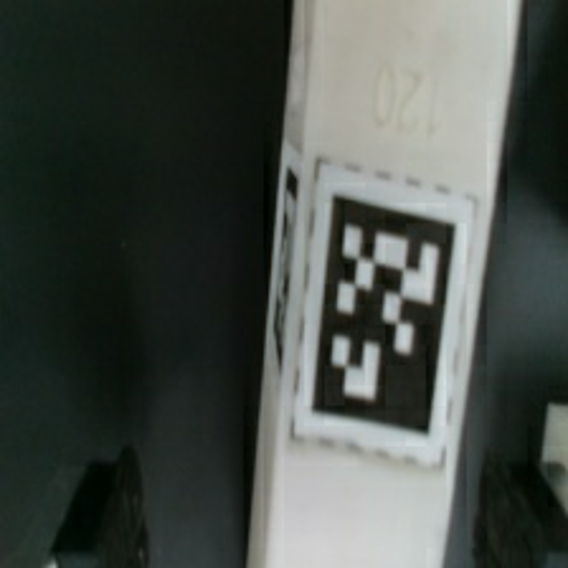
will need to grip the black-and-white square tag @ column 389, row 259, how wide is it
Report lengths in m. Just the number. 0.024
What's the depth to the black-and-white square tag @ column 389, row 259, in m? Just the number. 0.061
